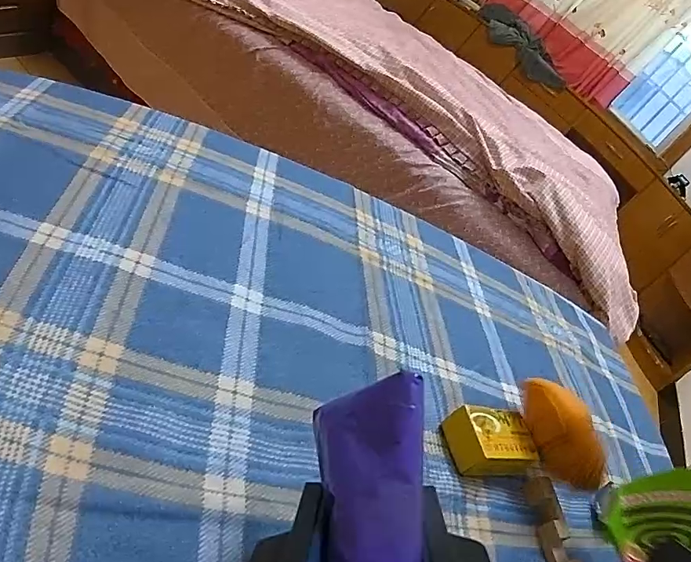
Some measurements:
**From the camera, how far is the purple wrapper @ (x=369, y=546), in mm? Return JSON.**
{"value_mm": 81}

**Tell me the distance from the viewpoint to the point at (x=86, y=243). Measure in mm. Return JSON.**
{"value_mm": 170}

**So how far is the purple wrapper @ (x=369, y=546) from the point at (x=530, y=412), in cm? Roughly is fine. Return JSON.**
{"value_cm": 14}

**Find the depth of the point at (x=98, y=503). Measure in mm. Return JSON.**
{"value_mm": 107}

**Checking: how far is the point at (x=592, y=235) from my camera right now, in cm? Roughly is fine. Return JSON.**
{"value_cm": 77}

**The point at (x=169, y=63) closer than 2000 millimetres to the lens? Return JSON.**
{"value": true}

